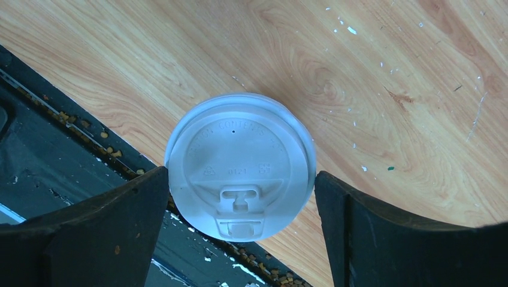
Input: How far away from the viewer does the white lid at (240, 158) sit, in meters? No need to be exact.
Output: The depth is 0.14 m.
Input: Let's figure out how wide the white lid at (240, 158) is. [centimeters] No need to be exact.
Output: Maybe 8 cm.
